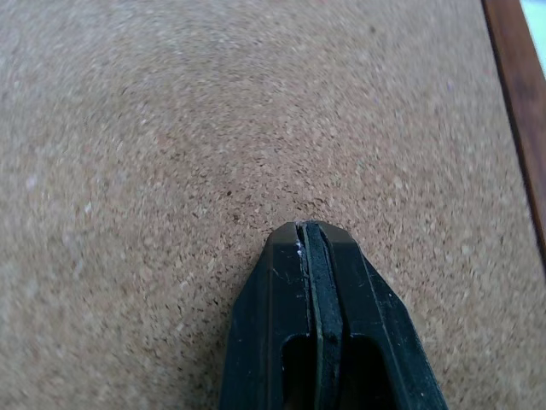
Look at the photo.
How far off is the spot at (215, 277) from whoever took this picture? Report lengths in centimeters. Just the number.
10.0
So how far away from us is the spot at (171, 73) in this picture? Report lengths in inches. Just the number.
5.5
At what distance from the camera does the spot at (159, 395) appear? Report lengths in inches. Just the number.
3.4
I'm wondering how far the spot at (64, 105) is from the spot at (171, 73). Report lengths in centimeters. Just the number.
4.3
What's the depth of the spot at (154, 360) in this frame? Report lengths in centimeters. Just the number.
8.9
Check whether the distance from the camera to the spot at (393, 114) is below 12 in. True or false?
true
